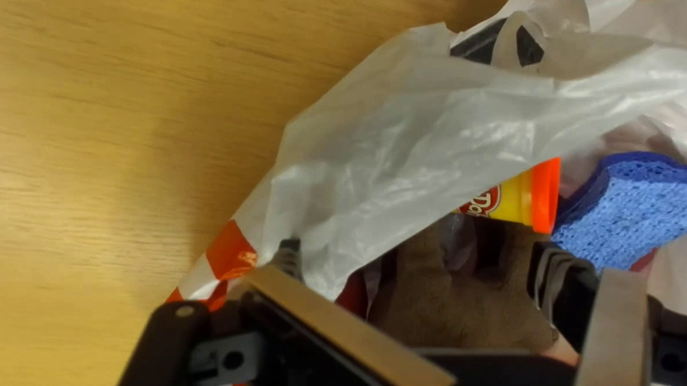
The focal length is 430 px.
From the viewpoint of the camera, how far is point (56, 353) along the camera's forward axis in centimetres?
31.1

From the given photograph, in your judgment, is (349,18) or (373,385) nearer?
(373,385)

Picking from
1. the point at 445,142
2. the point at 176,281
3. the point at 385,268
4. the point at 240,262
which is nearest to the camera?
the point at 445,142

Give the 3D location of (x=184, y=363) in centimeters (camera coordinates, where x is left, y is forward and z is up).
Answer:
(3.1, 8.4, -3.4)

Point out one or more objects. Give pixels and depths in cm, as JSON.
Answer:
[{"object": "orange lid", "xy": [545, 196], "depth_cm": 20.9}, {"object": "blue sponge", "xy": [637, 211], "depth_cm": 24.9}, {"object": "brown plush animal", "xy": [462, 300], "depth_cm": 22.6}]

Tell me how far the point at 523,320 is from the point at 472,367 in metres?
0.169

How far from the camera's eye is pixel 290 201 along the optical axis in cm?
17.0

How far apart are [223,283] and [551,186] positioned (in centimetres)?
16.9

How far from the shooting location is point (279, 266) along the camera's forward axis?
131 mm

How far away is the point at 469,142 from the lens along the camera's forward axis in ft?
0.502

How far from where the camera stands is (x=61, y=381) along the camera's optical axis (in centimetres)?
32.5

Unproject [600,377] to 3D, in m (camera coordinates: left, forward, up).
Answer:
(-0.046, 0.078, -0.033)

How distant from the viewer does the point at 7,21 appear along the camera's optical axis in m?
0.201

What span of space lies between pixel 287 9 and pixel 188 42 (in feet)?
0.178

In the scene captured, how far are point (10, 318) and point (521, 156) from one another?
0.336 m

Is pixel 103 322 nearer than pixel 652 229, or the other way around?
pixel 652 229

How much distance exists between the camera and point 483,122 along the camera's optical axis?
0.150 meters

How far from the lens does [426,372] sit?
2.92 inches
